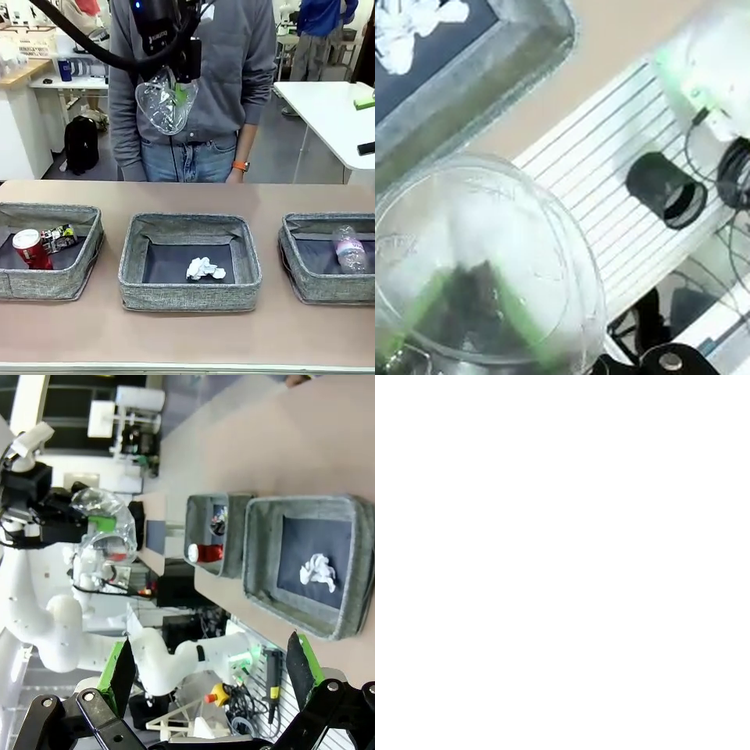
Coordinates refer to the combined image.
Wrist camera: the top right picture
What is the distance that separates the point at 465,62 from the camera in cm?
51.7

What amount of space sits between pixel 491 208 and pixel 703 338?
102.2 cm

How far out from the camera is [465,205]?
0.382 ft

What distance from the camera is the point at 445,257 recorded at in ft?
0.358

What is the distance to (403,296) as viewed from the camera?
0.341 ft

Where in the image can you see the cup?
(471, 224)

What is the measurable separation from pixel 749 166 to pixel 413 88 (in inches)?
27.03

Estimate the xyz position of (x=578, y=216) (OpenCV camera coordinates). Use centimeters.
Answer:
(2.6, 4.4, 90.0)

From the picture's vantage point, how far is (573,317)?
111mm

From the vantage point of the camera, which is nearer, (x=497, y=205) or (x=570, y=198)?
(x=497, y=205)

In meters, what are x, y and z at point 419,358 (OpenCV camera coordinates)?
(-0.024, 0.030, 0.097)

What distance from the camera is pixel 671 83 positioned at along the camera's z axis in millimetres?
847

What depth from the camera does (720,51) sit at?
795mm

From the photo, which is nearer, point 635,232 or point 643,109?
point 643,109

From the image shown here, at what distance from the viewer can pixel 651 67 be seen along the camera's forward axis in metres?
0.821

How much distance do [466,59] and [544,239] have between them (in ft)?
1.399

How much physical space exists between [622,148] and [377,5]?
50.3 cm

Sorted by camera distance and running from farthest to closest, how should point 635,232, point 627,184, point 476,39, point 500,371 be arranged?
point 635,232 → point 627,184 → point 476,39 → point 500,371
